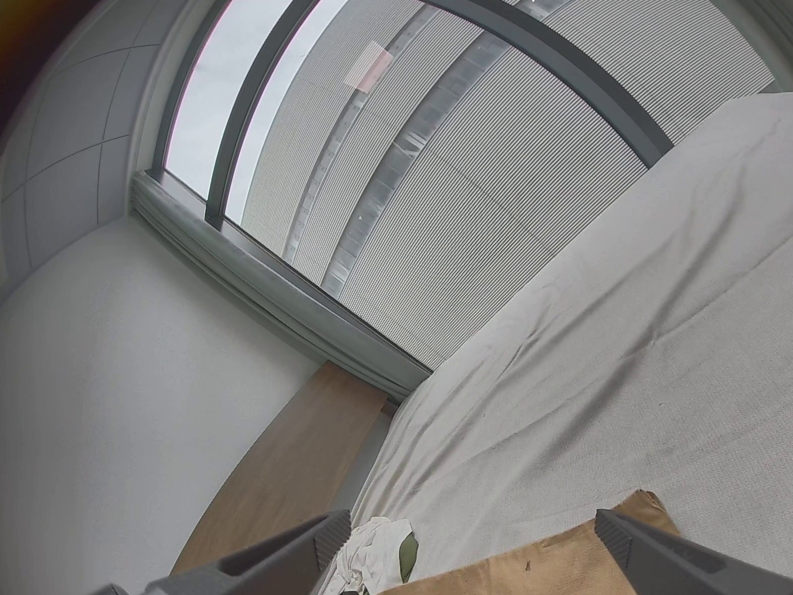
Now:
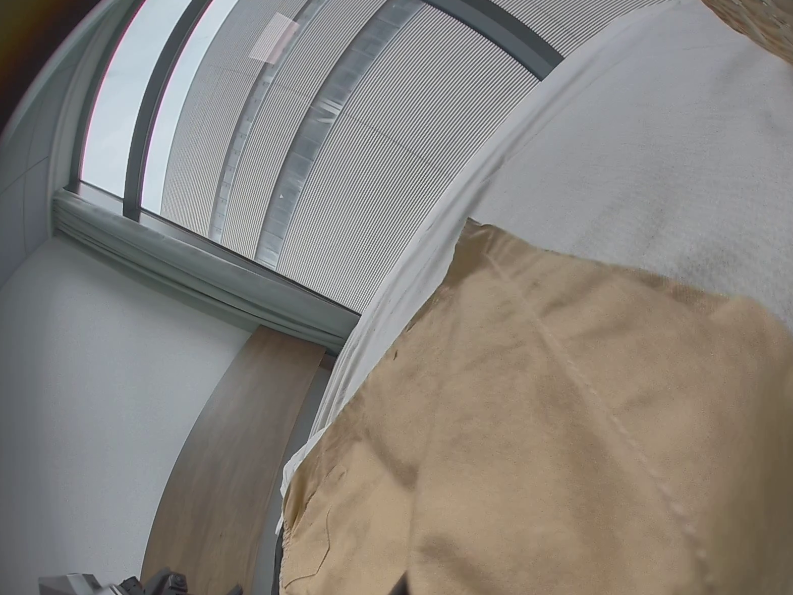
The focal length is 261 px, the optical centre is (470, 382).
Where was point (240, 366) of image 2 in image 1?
[303, 400]
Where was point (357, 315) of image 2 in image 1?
[426, 371]
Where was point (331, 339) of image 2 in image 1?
[395, 389]
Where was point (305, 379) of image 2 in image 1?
[364, 424]
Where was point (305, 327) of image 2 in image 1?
[373, 372]
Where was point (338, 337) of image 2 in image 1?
[402, 388]
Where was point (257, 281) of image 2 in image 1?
[333, 320]
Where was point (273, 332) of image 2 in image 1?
[340, 370]
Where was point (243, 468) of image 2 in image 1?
[290, 505]
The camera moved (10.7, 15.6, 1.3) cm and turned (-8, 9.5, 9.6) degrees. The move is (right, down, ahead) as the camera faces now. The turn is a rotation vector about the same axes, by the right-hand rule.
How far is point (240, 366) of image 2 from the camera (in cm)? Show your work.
In image 1: (303, 400)
Lens distortion: too large to triangulate
Estimated depth ≈ 95.0 cm
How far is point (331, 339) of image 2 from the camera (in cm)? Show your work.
In image 1: (395, 389)
Lens distortion: too large to triangulate
Estimated depth ≈ 124.9 cm
